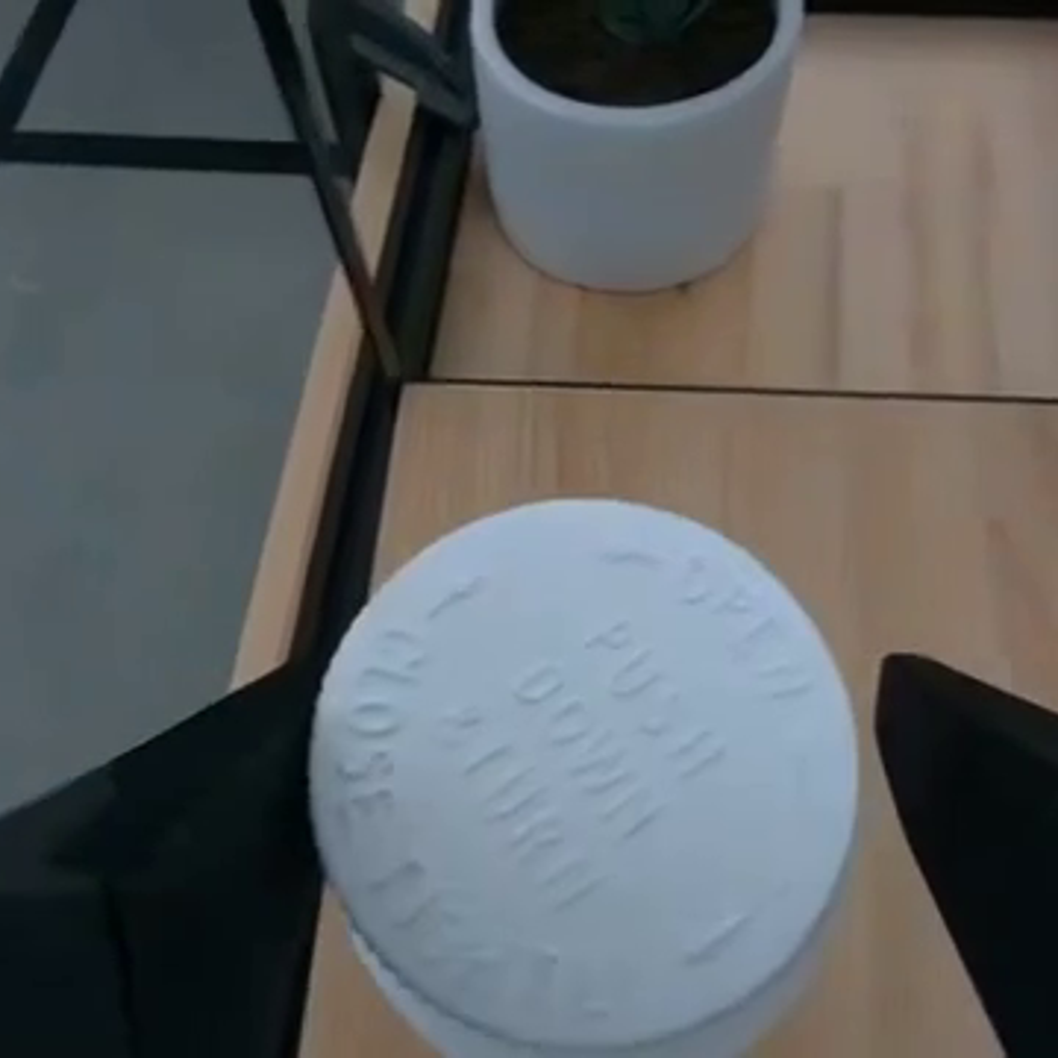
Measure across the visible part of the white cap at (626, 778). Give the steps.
Physical size: about 4.9 cm
Edge pixels: (310, 778), (856, 778)
Size in pixels = 856 - 310 = 546 px
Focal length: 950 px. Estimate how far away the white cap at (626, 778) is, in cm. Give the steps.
Depth = focal length * physical size / size in pixels = 950 * 4.9 / 546 = 8.5 cm
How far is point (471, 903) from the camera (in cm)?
7.9
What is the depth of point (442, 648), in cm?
8.9
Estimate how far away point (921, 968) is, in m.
0.191
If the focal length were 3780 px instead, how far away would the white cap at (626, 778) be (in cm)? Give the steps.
Depth = focal length * physical size / size in pixels = 3780 * 4.9 / 546 = 33.9 cm
